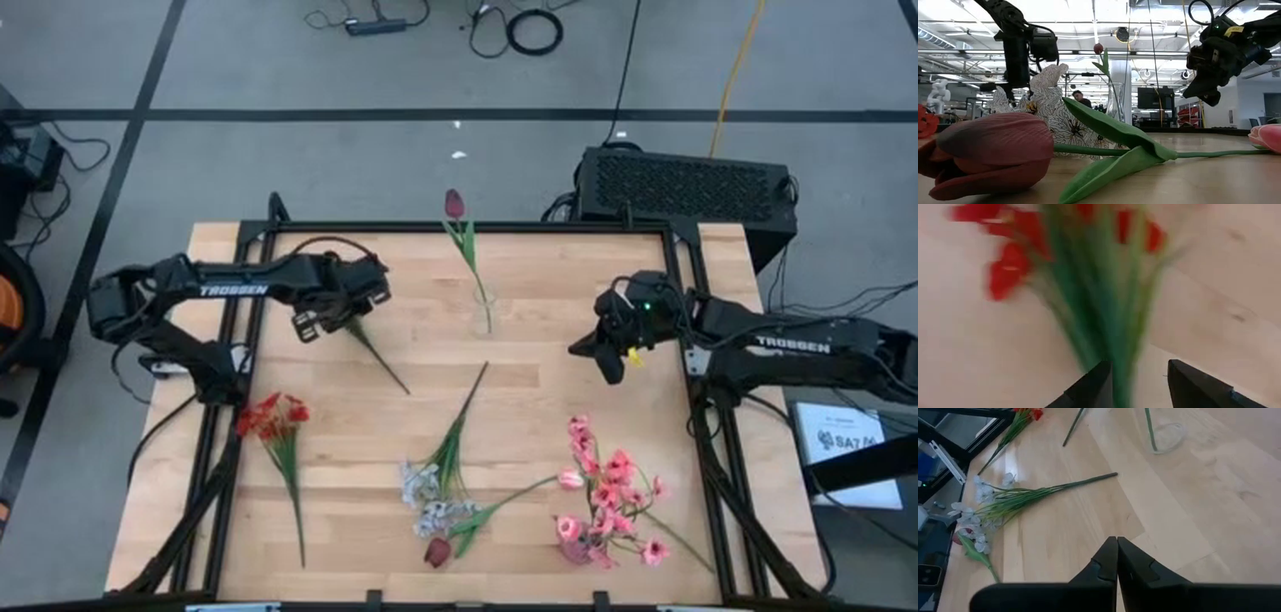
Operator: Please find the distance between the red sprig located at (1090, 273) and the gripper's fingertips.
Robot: about 7.1 cm
